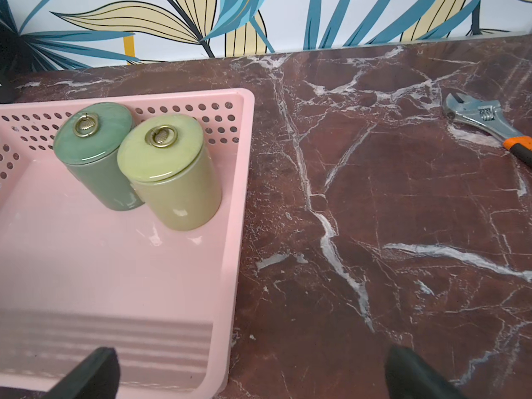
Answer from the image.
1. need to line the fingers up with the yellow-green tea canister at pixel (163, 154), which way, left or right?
To reach the yellow-green tea canister at pixel (163, 154), the hand has to go left.
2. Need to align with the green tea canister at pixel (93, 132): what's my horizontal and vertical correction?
To line the gripper up with the green tea canister at pixel (93, 132), it should move 14.9cm to the left and 2.1cm up.
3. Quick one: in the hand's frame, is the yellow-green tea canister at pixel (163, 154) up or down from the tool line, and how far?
In the gripper's frame, the yellow-green tea canister at pixel (163, 154) sits relative to its pointing line, up or down, at 1.3cm up.
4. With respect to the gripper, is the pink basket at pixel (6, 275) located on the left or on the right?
Measured against the claw, the pink basket at pixel (6, 275) lies left.
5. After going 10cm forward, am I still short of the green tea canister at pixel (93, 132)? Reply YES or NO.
YES
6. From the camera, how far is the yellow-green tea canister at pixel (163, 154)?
The yellow-green tea canister at pixel (163, 154) sits 23.8cm from the camera.
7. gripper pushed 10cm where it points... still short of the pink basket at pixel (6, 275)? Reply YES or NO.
YES
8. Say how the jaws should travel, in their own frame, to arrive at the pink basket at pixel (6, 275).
Measured from the fingertips in the gripper frame, the pink basket at pixel (6, 275) lies 26.4cm to the left, 11.7cm down and 17.4cm forward.
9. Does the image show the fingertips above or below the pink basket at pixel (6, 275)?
In the image, the fingertips are below the pink basket at pixel (6, 275).
